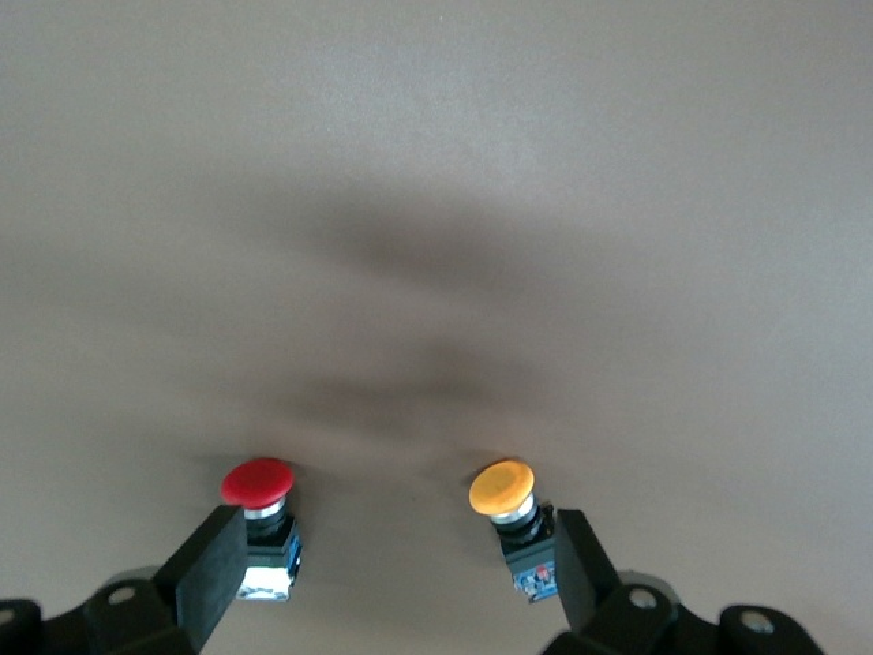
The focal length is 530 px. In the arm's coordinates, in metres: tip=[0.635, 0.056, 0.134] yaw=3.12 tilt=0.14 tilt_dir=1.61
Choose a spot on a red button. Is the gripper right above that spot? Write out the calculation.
Red button: at (259, 483)
Going straight down, the gripper lands at: (415, 374)
Error right in the picture ≈ -0.088 m
Error up in the picture ≈ -0.057 m
Picture right, in the arm's axes = (cos(yaw), sin(yaw)) = (cos(3.12), sin(3.12)) = (-1.000, 0.022)
Picture up, in the arm's axes = (-sin(yaw), cos(yaw)) = (-0.022, -1.000)
Move = error right * picture right + error up * picture up = -0.088 * (-1.000, 0.022) + (-0.057) * (-0.022, -1.000) = (0.089, 0.055) m
Target = tip + move = (0.635, 0.056) + (0.089, 0.055) = (0.724, 0.111) m
Distance to move = sqrt(0.089^2 + 0.055^2) = 0.105 m
Lined up (within 0.02 m)? 0.105 >= 0.02, so no
